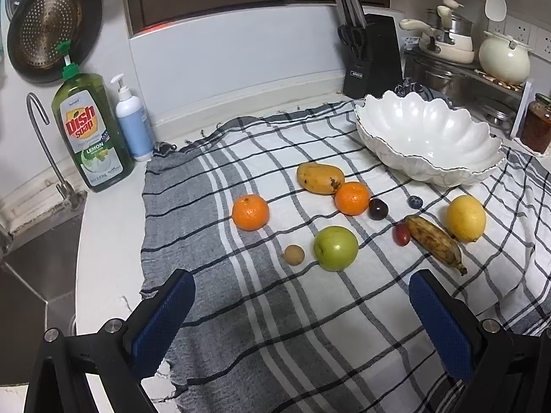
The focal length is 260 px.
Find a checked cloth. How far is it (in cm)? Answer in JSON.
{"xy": [303, 361], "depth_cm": 20.7}
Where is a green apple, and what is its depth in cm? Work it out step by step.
Location: (336, 246)
Edges: (323, 229), (347, 266)
Size in the image = sqrt((347 - 323)^2 + (266 - 229)^2) = 44 px
True size ≈ 4.7 cm
Distance = focal length * true size / size in the image = 260 * 4.7 / 44 = 27.8 cm
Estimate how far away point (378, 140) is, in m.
0.351
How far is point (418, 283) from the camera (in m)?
0.099
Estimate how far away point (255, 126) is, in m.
0.527
